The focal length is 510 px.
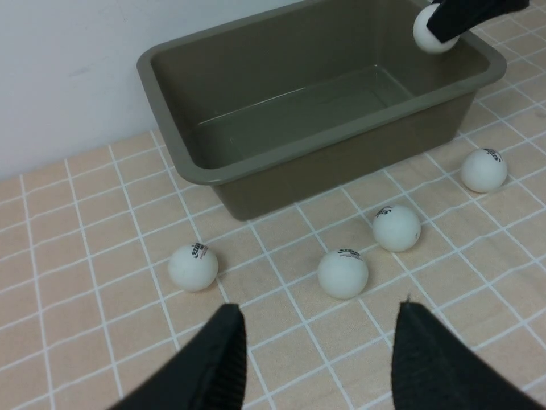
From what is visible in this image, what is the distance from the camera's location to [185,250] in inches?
16.79

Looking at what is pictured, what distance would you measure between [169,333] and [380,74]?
0.397 meters

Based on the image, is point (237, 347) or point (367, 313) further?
point (367, 313)

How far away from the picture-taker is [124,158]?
57.6 cm

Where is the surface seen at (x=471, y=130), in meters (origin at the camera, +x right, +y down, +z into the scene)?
(0.212, -0.080, 0.538)

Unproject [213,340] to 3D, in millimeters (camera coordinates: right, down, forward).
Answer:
(-11, 25, 96)

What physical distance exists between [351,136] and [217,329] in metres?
0.339

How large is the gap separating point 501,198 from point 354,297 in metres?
0.177

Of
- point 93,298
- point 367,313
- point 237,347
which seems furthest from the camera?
point 93,298

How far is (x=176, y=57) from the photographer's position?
54.4cm

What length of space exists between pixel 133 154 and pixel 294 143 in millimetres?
235

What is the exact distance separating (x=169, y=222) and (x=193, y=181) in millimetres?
111

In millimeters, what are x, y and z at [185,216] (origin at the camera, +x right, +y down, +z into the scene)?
(-85, 11, 505)

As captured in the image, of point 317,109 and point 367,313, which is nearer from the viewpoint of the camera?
point 367,313

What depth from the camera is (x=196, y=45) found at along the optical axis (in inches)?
21.39

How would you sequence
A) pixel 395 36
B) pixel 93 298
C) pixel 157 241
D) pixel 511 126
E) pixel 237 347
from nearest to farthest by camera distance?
pixel 237 347 < pixel 93 298 < pixel 157 241 < pixel 511 126 < pixel 395 36

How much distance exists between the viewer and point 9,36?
19.26 inches

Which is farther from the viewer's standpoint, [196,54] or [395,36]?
[395,36]

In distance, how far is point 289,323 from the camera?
0.411 metres

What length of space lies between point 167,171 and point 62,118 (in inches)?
4.86

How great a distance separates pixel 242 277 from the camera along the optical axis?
448 mm

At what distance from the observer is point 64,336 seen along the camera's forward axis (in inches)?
17.00

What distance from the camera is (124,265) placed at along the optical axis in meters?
0.474
